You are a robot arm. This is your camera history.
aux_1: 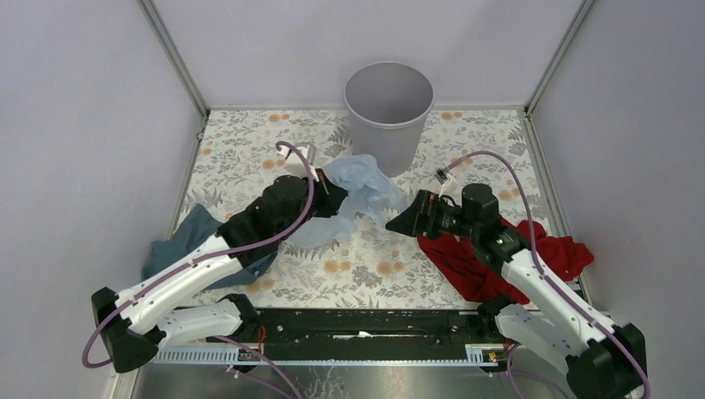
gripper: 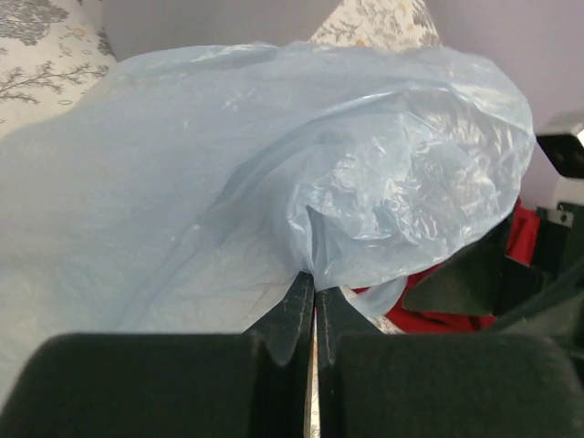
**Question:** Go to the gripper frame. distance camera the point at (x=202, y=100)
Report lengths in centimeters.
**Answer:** It's roughly 18.0 cm from the lens.

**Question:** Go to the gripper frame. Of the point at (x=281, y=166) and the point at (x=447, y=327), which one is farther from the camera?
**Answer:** That's the point at (x=447, y=327).

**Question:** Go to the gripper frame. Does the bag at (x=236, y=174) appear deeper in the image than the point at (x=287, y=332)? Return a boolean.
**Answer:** true

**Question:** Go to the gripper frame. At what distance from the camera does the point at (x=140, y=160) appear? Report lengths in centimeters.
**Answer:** About 19.2 cm.

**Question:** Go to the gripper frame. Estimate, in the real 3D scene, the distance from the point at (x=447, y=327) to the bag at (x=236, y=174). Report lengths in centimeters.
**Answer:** approx 43.0 cm

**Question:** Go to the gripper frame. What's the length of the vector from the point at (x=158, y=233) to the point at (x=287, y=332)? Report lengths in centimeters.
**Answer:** Looks like 12.2 cm.

